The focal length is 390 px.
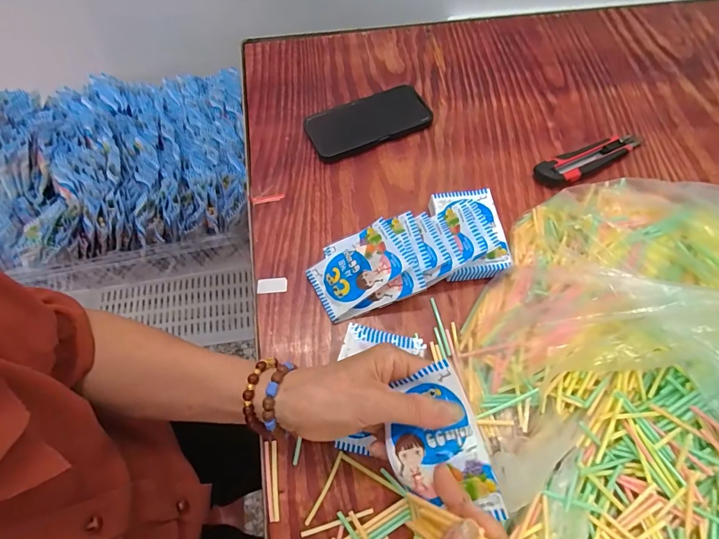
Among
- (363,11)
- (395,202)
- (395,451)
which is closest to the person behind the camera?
(395,451)

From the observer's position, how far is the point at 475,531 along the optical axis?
0.215 metres

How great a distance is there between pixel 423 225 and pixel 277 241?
173 mm

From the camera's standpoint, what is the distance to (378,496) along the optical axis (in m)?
0.339

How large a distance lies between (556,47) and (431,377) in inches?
23.50

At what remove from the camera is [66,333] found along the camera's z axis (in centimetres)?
29.9

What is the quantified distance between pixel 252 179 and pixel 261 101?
0.455 feet

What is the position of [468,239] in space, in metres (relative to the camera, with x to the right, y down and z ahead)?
(0.112, -0.030, 0.400)

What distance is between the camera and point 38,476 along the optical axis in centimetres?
21.2

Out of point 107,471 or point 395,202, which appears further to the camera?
point 395,202

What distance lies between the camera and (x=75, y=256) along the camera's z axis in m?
0.561

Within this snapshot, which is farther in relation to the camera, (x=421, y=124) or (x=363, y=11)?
(x=363, y=11)

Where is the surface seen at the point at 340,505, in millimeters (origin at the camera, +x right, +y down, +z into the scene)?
(-17, 204, 336)

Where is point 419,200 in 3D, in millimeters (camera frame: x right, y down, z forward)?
(75, -87, 489)

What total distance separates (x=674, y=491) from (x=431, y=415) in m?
0.242

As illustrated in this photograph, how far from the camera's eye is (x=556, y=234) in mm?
422

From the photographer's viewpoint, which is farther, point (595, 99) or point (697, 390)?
point (595, 99)

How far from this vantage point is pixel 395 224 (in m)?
0.419

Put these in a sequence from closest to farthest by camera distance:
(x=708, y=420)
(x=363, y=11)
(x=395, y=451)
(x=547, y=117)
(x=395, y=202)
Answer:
(x=395, y=451)
(x=708, y=420)
(x=395, y=202)
(x=547, y=117)
(x=363, y=11)

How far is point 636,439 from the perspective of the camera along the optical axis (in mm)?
339

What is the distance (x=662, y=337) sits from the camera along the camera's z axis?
0.961 feet

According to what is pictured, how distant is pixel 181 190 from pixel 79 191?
149mm

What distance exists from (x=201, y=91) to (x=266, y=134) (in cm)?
21.7
